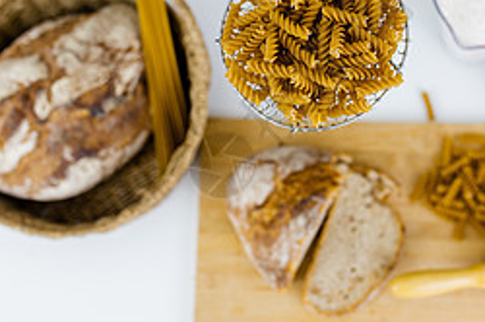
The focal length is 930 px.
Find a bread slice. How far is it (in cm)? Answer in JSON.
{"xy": [354, 245], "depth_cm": 89.4}
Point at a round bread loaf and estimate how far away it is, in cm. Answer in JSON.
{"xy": [57, 107], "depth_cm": 84.8}
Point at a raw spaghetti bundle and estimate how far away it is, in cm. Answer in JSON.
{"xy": [156, 39], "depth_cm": 86.1}
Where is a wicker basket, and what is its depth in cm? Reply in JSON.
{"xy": [119, 185], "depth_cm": 90.6}
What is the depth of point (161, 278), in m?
0.91
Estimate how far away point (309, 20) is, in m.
0.66
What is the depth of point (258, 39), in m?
0.67
